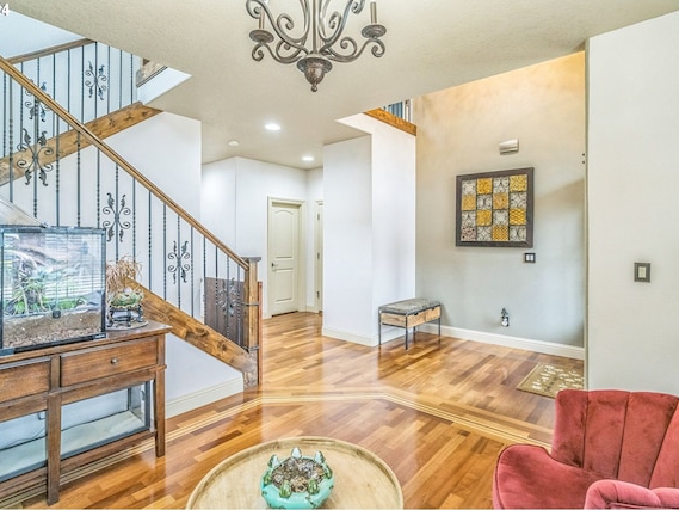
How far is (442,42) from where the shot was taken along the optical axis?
2408mm

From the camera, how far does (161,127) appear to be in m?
3.56

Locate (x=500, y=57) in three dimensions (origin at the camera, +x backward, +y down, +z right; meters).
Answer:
(-2.63, -1.39, 1.14)

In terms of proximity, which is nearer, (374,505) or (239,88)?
(374,505)

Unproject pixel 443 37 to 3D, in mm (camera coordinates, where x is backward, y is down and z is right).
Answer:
(-2349, -1375, 658)

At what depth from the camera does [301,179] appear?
279 inches

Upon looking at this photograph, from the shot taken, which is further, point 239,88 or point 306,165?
point 306,165

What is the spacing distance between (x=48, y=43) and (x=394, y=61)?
387 cm

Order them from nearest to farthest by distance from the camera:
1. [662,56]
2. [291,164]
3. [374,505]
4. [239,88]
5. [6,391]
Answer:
[374,505], [6,391], [662,56], [239,88], [291,164]

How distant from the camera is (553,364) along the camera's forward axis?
13.3 feet

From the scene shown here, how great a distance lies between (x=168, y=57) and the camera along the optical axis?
260 cm

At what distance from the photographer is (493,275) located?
15.8 ft

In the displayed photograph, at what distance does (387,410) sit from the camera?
300 centimetres

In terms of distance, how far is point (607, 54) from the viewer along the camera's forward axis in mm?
2270

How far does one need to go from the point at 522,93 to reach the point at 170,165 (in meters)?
4.14

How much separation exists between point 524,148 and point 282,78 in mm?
3152

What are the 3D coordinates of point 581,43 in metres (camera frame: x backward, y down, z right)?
(-2.42, -1.37, 1.58)

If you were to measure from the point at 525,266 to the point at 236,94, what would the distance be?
149 inches

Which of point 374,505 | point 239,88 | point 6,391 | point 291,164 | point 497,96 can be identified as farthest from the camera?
point 291,164

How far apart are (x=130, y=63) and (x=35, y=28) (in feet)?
3.49

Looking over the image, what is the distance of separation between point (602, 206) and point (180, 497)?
2971 mm

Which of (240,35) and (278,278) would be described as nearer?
(240,35)

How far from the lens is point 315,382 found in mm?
3555
